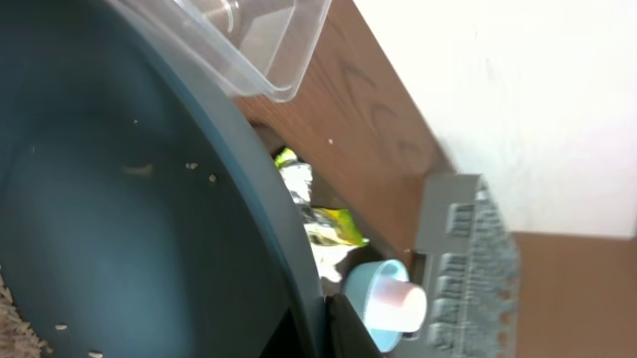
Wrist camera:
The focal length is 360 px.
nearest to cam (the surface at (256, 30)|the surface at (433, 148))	The surface at (256, 30)
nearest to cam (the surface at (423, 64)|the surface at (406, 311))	The surface at (406, 311)
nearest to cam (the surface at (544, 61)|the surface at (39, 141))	The surface at (39, 141)
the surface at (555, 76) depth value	54 centimetres
